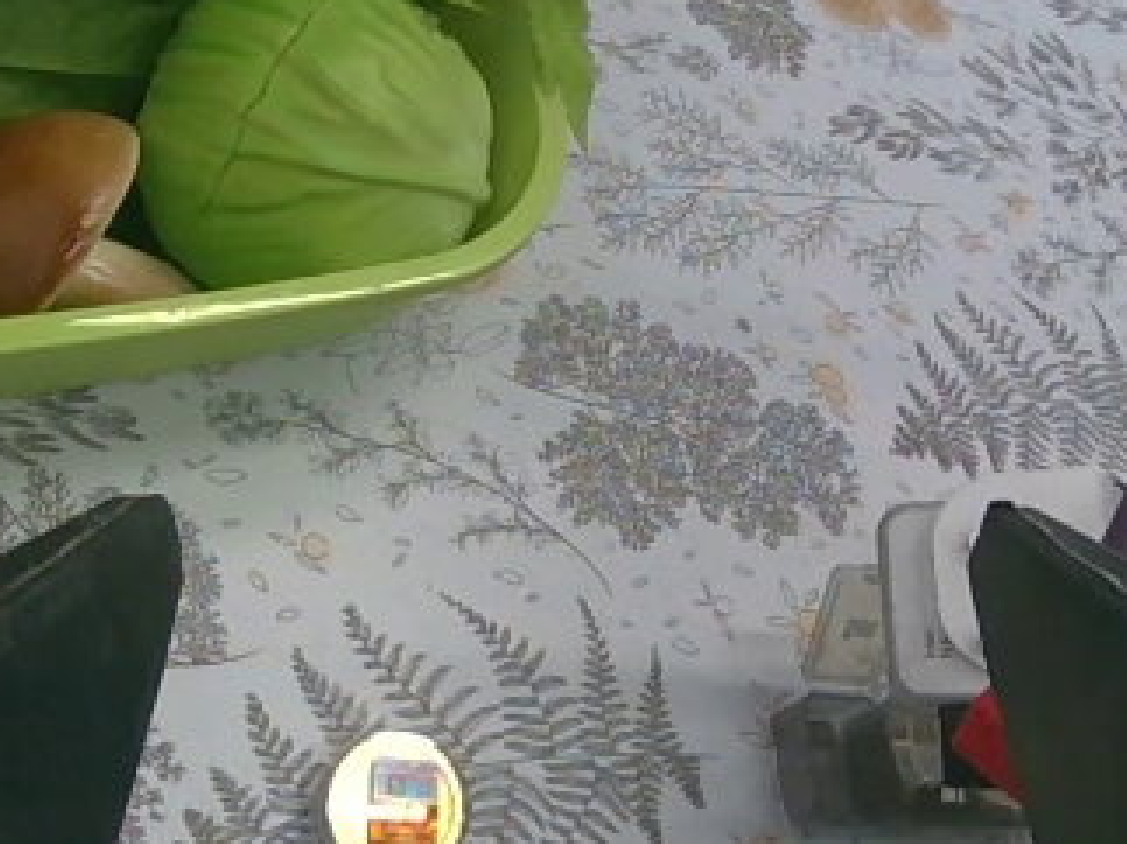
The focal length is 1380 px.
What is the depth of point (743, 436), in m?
0.47
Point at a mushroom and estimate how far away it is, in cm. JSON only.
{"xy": [12, 204], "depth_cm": 32.4}
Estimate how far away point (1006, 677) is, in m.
0.14
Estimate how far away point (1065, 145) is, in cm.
62.0
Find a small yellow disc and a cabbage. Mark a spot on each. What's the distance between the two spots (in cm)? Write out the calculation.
Small yellow disc: pixel (393, 807), depth ≈ 35.0 cm
Cabbage: pixel (316, 124), depth ≈ 34.1 cm
Offset in the image plane ≈ 17.4 cm
Depth offset = 35.0 - 34.1 = 0.9 cm
Distance = sqrt(offset in the image plane^2 + depth offset^2) = sqrt(17.4^2 + 0.9^2) = 17.4 cm
